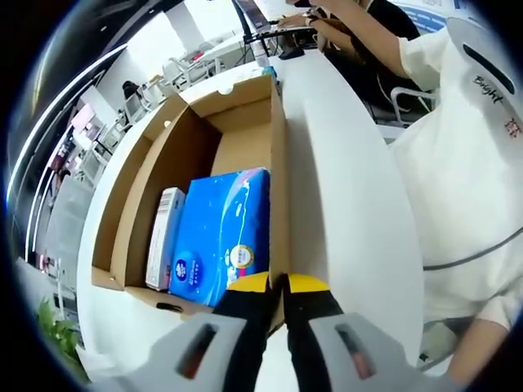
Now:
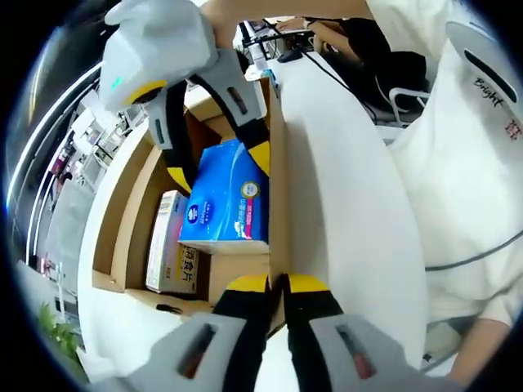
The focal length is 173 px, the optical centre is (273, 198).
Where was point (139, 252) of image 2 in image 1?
[139, 250]
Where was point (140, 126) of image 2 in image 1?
[140, 122]
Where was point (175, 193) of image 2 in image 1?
[175, 190]
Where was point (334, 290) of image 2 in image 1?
[334, 290]
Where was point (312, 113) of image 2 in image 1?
[314, 111]
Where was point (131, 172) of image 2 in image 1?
[131, 169]
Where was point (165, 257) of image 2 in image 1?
[165, 255]
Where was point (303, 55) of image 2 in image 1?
[305, 53]
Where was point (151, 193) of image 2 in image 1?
[151, 189]
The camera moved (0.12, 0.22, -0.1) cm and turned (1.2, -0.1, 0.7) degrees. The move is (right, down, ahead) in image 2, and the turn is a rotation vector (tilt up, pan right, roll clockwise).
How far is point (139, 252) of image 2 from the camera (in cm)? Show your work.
In image 1: (139, 250)
Lens distortion: too large to triangulate
Estimated depth: about 14.0 cm
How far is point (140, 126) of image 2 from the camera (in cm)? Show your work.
In image 1: (140, 122)
Lens distortion: too large to triangulate
Estimated depth: about 69.5 cm
